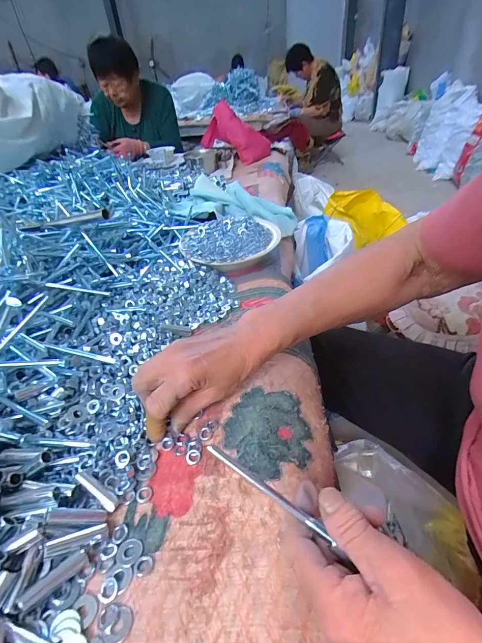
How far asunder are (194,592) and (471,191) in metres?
0.371

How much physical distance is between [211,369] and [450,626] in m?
0.218

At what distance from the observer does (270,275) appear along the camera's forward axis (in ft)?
1.747

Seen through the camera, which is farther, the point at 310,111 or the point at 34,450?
the point at 310,111

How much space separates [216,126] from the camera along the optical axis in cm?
111.8

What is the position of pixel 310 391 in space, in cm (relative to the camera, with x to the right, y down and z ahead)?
(7.8, 7.7, 37.0)

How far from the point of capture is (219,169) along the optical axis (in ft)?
3.719

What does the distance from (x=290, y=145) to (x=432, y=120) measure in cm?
97.8

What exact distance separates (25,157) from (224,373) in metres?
0.800

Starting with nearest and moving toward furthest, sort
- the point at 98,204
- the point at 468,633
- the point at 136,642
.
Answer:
1. the point at 468,633
2. the point at 136,642
3. the point at 98,204

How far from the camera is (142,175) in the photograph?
794mm

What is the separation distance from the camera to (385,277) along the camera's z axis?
35.5cm

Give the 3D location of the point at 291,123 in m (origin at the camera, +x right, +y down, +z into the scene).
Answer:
(0.342, -1.336, 2.258)

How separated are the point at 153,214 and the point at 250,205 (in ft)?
0.669

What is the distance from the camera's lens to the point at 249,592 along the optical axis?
0.702 ft

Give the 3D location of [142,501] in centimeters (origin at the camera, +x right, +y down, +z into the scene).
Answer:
(-8.1, 14.8, 27.6)

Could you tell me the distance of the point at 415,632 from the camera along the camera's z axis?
0.154 m

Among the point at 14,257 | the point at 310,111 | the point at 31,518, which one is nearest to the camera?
the point at 31,518

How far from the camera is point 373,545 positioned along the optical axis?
18.1 centimetres

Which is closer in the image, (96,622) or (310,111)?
(96,622)

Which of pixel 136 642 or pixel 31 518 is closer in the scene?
pixel 136 642

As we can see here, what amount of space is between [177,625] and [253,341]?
0.211 metres

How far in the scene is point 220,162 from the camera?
1183 millimetres
